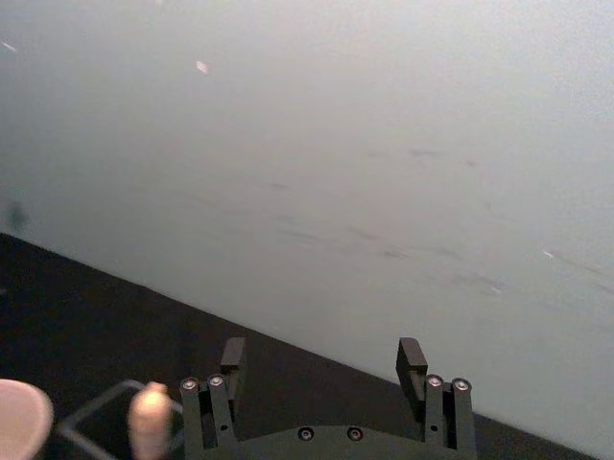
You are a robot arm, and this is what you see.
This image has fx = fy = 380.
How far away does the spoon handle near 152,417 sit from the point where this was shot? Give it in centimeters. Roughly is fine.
around 19 cm
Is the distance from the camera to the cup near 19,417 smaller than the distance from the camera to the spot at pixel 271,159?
yes
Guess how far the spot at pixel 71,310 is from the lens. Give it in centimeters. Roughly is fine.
around 55 cm
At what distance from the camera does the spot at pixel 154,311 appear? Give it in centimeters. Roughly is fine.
around 57 cm
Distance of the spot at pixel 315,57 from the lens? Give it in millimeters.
around 430 mm
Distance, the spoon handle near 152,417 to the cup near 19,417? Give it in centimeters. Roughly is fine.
around 20 cm
